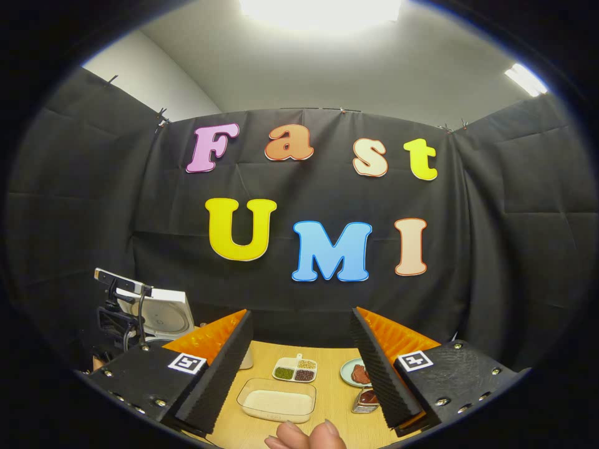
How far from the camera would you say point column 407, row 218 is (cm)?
Maybe 83.9 centimetres.

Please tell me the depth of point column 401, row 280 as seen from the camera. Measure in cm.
About 79.8 centimetres.

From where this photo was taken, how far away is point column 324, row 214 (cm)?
It's about 84.8 centimetres away.

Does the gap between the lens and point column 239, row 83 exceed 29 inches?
yes

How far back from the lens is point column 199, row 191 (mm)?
It's about 840 millimetres away.

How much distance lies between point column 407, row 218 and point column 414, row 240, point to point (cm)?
Around 12.1 centimetres, point to point.

